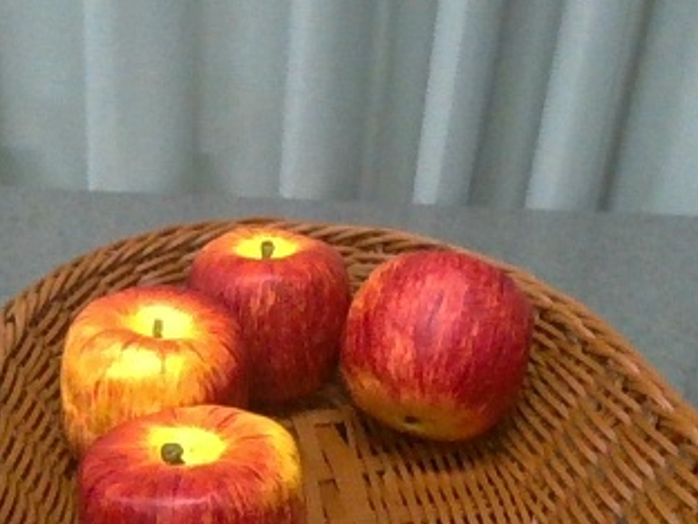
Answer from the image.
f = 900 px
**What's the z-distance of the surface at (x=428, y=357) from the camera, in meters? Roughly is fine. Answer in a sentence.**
The distance from the camera to the surface at (x=428, y=357) is 0.32 m.

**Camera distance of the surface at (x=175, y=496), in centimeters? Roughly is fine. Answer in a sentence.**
Measured from the camera, the surface at (x=175, y=496) is 23 cm away.

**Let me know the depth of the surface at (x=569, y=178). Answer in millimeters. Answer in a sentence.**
Relative to the camera, the surface at (x=569, y=178) sits at a depth of 683 mm.

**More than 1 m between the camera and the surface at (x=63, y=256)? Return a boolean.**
false

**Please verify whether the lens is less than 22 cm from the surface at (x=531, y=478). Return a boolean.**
false

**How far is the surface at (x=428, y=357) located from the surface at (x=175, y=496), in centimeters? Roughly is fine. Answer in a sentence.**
Going straight from the surface at (x=428, y=357) to the surface at (x=175, y=496) covers 12 cm.

